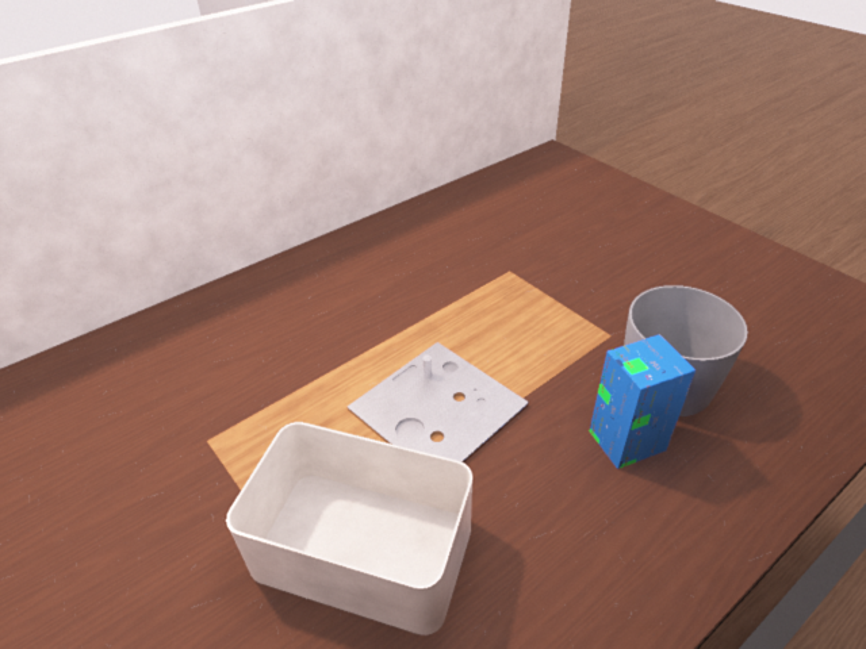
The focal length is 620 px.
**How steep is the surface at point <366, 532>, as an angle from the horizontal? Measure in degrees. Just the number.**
0

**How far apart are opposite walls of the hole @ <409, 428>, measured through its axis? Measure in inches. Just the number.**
2

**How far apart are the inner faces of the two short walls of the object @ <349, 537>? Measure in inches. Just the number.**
10

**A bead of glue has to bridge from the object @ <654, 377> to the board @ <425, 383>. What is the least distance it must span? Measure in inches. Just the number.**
4

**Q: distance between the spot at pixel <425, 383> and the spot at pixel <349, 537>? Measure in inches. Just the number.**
11

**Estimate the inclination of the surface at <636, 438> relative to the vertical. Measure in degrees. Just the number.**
0

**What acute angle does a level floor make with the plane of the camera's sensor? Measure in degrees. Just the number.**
48

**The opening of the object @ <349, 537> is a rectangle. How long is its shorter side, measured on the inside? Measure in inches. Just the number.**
6

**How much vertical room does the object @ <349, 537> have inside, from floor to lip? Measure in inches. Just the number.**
5

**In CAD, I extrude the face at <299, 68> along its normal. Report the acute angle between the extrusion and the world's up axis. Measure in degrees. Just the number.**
90

